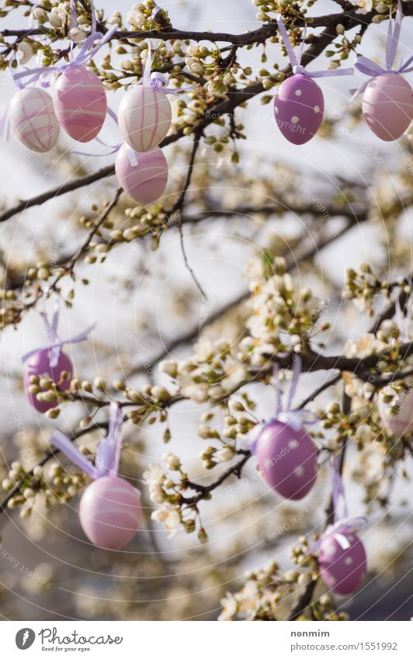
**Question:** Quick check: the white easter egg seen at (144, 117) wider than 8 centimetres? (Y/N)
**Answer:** N

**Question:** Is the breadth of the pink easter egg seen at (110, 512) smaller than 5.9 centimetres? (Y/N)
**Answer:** Y

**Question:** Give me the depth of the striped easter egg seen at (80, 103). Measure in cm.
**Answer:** 66.9 centimetres

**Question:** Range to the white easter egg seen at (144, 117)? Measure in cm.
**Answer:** 65.0 centimetres

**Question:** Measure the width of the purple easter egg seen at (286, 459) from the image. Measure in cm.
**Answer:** 4.0 centimetres

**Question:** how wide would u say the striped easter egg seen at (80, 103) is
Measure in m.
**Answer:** 0.036 metres

